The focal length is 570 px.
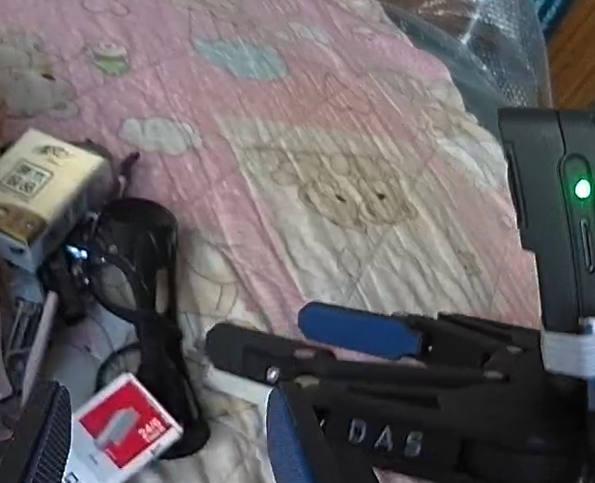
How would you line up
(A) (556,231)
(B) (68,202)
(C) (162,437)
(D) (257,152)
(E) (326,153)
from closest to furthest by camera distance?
1. (A) (556,231)
2. (C) (162,437)
3. (B) (68,202)
4. (D) (257,152)
5. (E) (326,153)

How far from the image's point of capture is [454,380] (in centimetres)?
16.5

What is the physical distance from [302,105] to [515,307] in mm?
281

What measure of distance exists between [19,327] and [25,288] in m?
0.04

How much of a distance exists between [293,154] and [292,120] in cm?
5.3

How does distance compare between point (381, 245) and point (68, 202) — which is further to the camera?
point (381, 245)

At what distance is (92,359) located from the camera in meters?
0.27

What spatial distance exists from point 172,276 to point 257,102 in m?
0.24

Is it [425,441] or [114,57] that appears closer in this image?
[425,441]

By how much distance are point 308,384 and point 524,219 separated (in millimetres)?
75

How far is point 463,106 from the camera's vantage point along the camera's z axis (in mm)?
781

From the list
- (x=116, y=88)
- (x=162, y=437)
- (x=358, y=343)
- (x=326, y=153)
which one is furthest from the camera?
(x=326, y=153)

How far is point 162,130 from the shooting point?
16.48 inches

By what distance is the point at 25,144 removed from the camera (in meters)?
0.29

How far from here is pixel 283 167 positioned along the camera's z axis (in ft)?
1.51

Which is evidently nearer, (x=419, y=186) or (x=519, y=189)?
(x=519, y=189)

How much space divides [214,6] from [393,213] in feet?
1.04

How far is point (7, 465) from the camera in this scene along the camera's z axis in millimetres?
79

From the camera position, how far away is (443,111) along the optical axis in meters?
0.72

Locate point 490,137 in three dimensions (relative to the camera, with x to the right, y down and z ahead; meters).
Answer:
(0.264, -0.136, 0.732)

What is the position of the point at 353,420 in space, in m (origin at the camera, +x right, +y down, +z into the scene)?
(0.016, 0.047, 0.147)

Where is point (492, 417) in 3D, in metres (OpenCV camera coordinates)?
(0.052, 0.044, 0.138)

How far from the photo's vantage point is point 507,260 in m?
0.56
